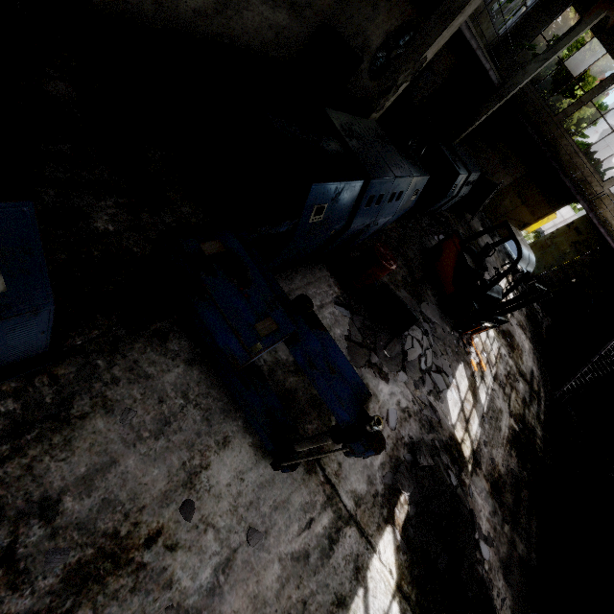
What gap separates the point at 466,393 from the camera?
7.51 m

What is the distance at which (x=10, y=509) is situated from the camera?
7.65ft

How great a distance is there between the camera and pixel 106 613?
240cm

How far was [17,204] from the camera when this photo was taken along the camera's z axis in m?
1.70

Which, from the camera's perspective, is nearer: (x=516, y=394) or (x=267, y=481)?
(x=267, y=481)

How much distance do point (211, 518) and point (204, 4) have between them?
29.8 ft

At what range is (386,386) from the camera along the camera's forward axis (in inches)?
226

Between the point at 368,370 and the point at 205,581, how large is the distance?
3.73 m

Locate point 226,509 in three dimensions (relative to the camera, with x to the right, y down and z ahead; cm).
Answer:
(-84, 213, 322)

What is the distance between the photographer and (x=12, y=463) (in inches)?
96.3

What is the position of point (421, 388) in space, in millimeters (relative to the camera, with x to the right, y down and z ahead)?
(2403, 1699, 6434)

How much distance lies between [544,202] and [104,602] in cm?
2248

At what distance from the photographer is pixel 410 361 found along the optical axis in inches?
257

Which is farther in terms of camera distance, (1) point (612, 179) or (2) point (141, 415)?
(1) point (612, 179)

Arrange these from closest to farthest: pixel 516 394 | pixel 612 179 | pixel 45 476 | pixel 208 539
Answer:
pixel 45 476
pixel 208 539
pixel 516 394
pixel 612 179

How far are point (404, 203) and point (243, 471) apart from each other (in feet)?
21.6

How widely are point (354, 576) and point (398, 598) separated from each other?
81 centimetres

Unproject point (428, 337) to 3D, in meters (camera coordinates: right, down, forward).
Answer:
(2.82, 0.70, 7.12)

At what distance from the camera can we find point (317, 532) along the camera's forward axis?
12.1ft

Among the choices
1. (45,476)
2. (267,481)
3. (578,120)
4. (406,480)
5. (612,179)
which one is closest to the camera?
(45,476)

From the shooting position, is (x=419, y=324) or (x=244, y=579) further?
(x=419, y=324)

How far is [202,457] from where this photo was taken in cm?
331

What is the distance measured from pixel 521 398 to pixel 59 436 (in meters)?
11.3
